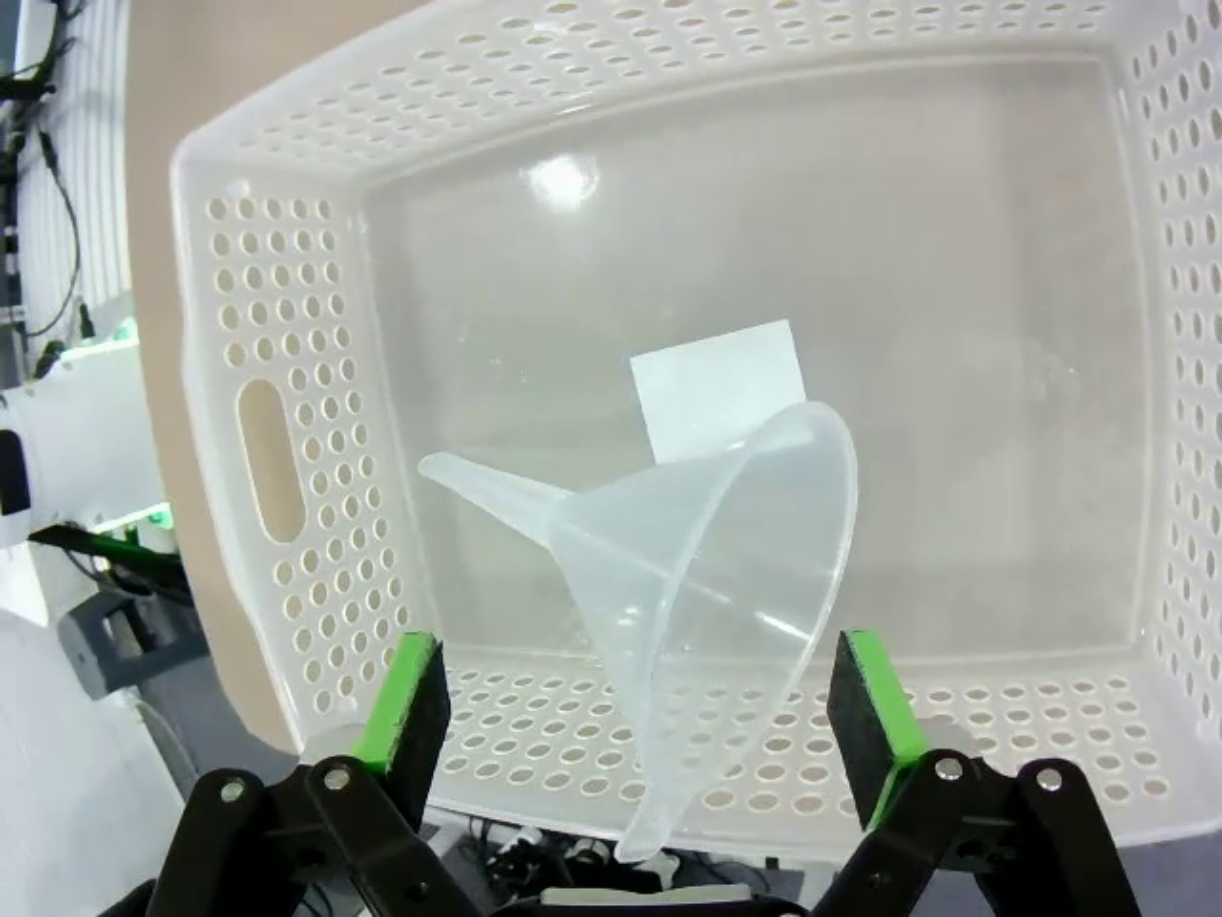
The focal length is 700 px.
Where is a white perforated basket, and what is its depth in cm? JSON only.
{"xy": [231, 383], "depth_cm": 19.4}
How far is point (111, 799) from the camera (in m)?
1.64
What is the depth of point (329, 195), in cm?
22.5
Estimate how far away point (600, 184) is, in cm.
20.4
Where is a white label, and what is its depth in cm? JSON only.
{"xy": [716, 392], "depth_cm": 20.7}
